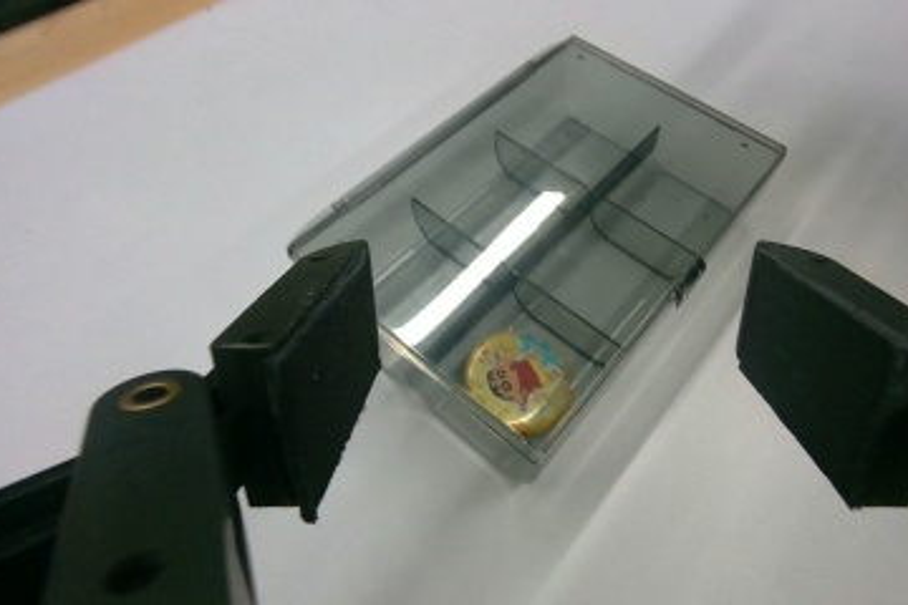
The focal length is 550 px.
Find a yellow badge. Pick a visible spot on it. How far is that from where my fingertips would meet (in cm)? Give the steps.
Where the fingertips would meet: at (568, 312), depth ≈ 11.2 cm
Yellow badge: at (518, 379), depth ≈ 22.1 cm
Forward = object depth - fingertip depth = 22.1 - 11.2 = 10.9 cm
Right of the fingertips ≈ -1.0 cm
Down from the fingertips ≈ 2.9 cm
Straight-line distance = √(forward² + right² + down²) = √(10.9² + (-1.0)² + 2.9²) = 11.3 cm
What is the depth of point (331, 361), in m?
0.086
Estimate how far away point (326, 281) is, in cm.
9.0
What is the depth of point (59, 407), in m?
0.219
